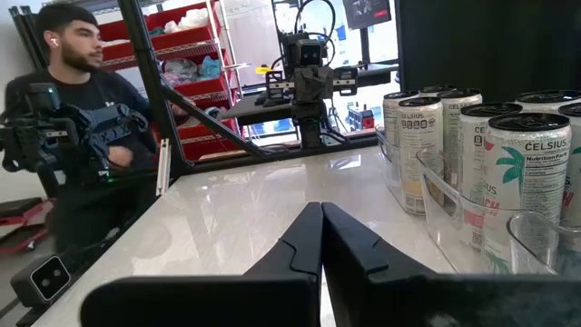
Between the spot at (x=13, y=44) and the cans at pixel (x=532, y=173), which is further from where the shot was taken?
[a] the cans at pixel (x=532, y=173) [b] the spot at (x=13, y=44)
b
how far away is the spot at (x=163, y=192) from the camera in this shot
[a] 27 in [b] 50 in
a
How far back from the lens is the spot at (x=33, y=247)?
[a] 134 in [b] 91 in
b
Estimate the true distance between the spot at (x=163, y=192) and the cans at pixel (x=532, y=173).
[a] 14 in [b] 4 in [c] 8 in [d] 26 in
d
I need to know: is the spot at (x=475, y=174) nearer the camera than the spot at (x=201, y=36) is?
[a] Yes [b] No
a
